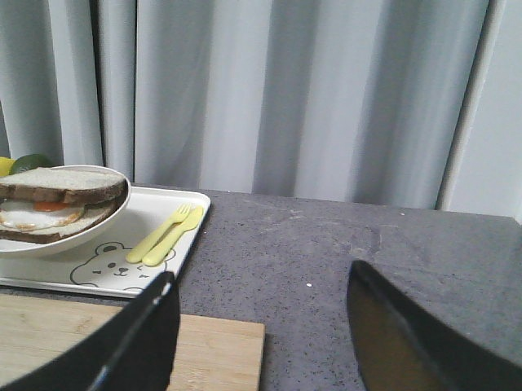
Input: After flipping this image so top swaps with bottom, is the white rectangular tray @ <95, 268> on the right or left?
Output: left
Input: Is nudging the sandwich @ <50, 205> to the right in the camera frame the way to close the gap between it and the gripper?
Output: yes
